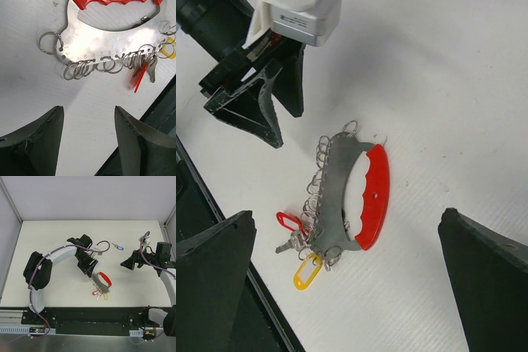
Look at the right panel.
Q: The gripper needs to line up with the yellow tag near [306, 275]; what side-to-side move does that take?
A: Left by 0.049m
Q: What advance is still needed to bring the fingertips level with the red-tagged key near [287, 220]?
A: 0.137m
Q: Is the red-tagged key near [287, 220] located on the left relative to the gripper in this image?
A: Yes
